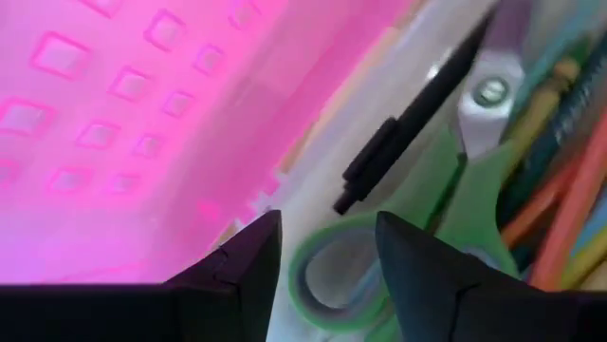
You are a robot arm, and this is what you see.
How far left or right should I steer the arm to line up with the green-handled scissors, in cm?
4.3 cm to the right.
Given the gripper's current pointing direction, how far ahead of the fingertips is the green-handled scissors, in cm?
1.2 cm.
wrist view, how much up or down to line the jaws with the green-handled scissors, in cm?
1.7 cm up.
